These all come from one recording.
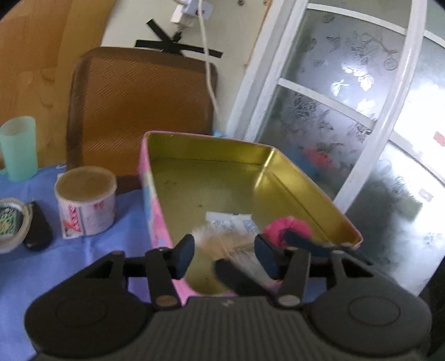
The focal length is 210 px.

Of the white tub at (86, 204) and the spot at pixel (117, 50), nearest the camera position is the white tub at (86, 204).
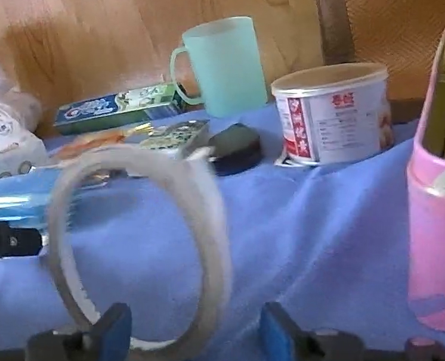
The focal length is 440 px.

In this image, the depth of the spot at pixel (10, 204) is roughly 0.302 metres.
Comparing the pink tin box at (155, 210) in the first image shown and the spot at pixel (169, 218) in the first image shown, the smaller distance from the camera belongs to the pink tin box at (155, 210) in the first image shown.
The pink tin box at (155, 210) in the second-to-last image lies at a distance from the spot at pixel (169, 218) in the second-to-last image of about 0.088 metres.
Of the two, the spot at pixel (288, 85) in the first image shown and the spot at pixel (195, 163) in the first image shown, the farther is the spot at pixel (288, 85) in the first image shown.
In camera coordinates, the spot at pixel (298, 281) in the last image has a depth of 0.184 metres.
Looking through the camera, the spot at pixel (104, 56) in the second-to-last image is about 0.282 metres away.
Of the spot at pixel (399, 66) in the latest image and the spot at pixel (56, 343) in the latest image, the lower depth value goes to the spot at pixel (56, 343) in the latest image.
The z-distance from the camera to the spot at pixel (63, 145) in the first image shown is 0.325 metres.
